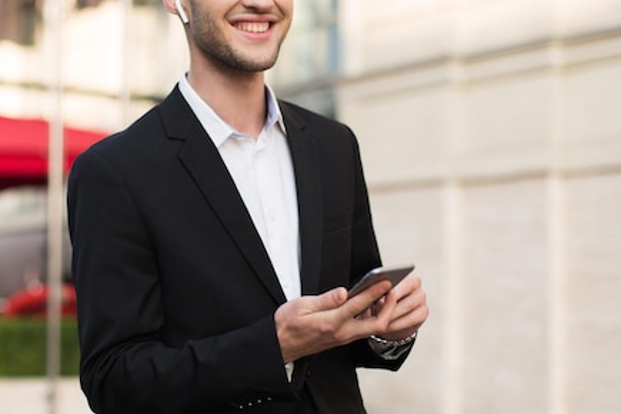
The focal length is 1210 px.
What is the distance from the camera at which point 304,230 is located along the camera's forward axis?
2.27 meters

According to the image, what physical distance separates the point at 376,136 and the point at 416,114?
0.48 meters

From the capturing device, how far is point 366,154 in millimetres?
9628

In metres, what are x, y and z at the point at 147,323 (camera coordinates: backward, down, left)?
(-2.12, 0.20, 0.29)

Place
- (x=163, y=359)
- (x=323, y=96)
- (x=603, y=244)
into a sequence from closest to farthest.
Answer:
(x=163, y=359) → (x=603, y=244) → (x=323, y=96)

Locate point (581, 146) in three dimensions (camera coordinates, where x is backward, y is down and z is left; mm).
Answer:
(-7901, -394, -1755)

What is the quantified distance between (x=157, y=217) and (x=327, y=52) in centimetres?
874

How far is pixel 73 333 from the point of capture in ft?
28.2

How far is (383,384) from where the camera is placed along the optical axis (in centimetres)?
930

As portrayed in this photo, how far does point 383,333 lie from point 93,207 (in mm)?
570

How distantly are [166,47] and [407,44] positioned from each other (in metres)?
4.46

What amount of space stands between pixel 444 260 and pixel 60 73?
3.05 meters

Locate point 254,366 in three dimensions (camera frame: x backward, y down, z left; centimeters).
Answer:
(-203, 27, 9)

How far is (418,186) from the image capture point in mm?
9116

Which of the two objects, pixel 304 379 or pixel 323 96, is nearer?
pixel 304 379

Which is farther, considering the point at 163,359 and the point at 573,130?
the point at 573,130

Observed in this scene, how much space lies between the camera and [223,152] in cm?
235

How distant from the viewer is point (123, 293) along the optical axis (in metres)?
2.12

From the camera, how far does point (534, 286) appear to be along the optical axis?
8141 mm

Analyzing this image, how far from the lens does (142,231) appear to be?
217 cm

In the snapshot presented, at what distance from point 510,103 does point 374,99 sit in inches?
57.0

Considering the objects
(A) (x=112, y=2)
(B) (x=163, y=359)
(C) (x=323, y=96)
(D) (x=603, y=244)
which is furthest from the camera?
(A) (x=112, y=2)

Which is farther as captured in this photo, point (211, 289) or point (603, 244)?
point (603, 244)
